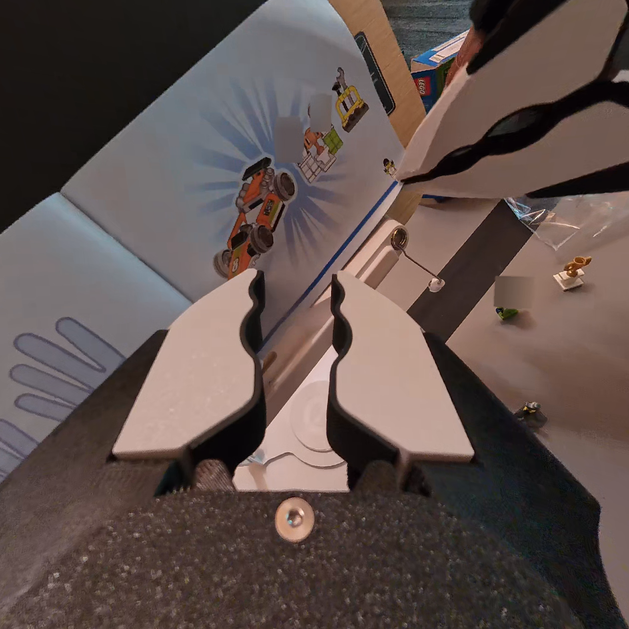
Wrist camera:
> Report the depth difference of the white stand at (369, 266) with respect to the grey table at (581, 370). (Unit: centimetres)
-10.6 cm.
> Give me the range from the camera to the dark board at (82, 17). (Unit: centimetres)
9.3 cm.
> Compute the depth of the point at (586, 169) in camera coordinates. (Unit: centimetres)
12.9 cm.
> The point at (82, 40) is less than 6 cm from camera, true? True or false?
False.
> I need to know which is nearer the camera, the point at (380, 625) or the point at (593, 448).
The point at (380, 625).
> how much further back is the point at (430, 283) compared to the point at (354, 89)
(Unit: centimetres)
19.2 cm.
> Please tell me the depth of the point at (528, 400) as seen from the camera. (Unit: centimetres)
27.0 cm.
